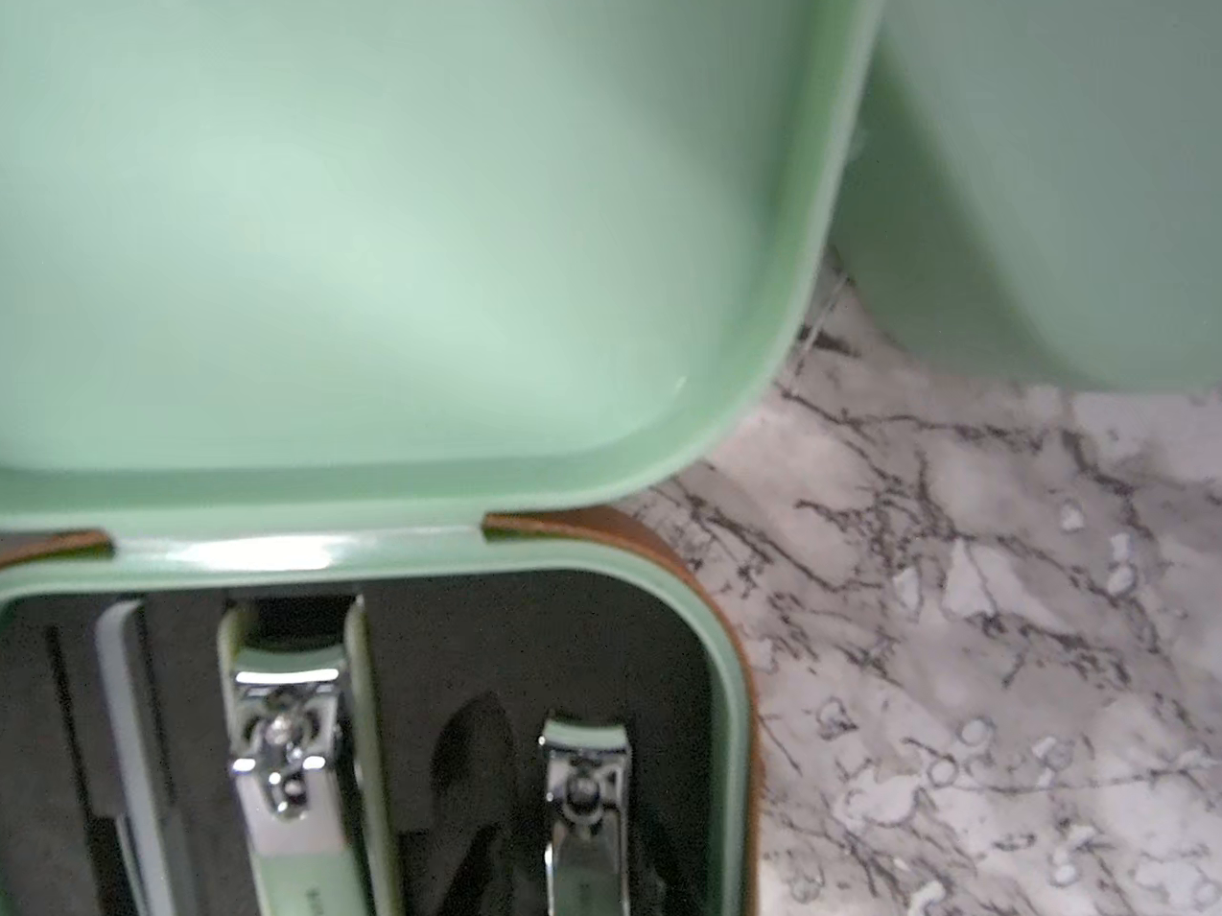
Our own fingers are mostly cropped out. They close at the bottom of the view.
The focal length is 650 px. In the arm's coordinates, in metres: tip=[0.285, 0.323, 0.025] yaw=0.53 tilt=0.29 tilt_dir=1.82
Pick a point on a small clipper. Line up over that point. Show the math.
Small clipper: pixel (584, 903)
Going straight down, the gripper lands at: (580, 873)
Error right in the image ≈ 0.002 m
Error up in the image ≈ -0.005 m
Image right, in the arm's axes = (cos(yaw), sin(yaw)) = (cos(0.53), sin(0.53)) = (0.863, 0.506)
Image up, in the arm's axes = (-sin(yaw), cos(yaw)) = (-0.506, 0.863)
Move = error right × image right + error up × image up = 0.002 × (0.863, 0.506) + (-0.005) × (-0.506, 0.863) = (0.004, -0.003) m
Target = tip + move = (0.285, 0.323) + (0.004, -0.003) = (0.289, 0.320) m
Distance to move = √(0.004² + (-0.003)²) = 0.005 m
Already lined up (within 0.02 m)? 0.005 < 0.02, so yes
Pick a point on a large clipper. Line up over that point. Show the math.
Large clipper: pixel (306, 843)
Going straight down, the gripper lands at: (580, 873)
Error right in the image ≈ -0.037 m
Error up in the image ≈ 0.009 m
Image right, in the arm's axes = (cos(yaw), sin(yaw)) = (cos(0.53), sin(0.53)) = (0.863, 0.506)
Image up, in the arm's axes = (-sin(yaw), cos(yaw)) = (-0.506, 0.863)
Move = error right × image right + error up × image up = -0.037 × (0.863, 0.506) + 0.009 × (-0.506, 0.863) = (-0.036, -0.011) m
Target = tip + move = (0.285, 0.323) + (-0.036, -0.011) = (0.249, 0.312) m
Distance to move = √((-0.036)² + (-0.011)²) = 0.038 m
Already lined up (within 0.02 m)? 0.038 ≥ 0.02, so no
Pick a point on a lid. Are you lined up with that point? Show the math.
Lid: pixel (274, 196)
Going straight down, the gripper lands at: (580, 873)
Error right in the image ≈ -0.028 m
Error up in the image ≈ 0.081 m
Image right, in the arm's axes = (cos(yaw), sin(yaw)) = (cos(0.53), sin(0.53)) = (0.863, 0.506)
Image up, in the arm's axes = (-sin(yaw), cos(yaw)) = (-0.506, 0.863)
Move = error right × image right + error up × image up = -0.028 × (0.863, 0.506) + 0.081 × (-0.506, 0.863) = (-0.065, 0.056) m
Target = tip + move = (0.285, 0.323) + (-0.065, 0.056) = (0.220, 0.379) m
Distance to move = √((-0.065)² + 0.056²) = 0.086 m
Lined up (within 0.02 m)? 0.086 ≥ 0.02, so no
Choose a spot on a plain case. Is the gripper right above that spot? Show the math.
Plain case: pixel (1171, 145)
Going straight down, the gripper lands at: (580, 873)
Error right in the image ≈ 0.061 m
Error up in the image ≈ 0.090 m
Image right, in the arm's axes = (cos(yaw), sin(yaw)) = (cos(0.53), sin(0.53)) = (0.863, 0.506)
Image up, in the arm's axes = (-sin(yaw), cos(yaw)) = (-0.506, 0.863)
Move = error right × image right + error up × image up = 0.061 × (0.863, 0.506) + 0.090 × (-0.506, 0.863) = (0.007, 0.109) m
Target = tip + move = (0.285, 0.323) + (0.007, 0.109) = (0.292, 0.432) m
Distance to move = √(0.007² + 0.109²) = 0.109 m
Lined up (within 0.02 m)? 0.109 ≥ 0.02, so no
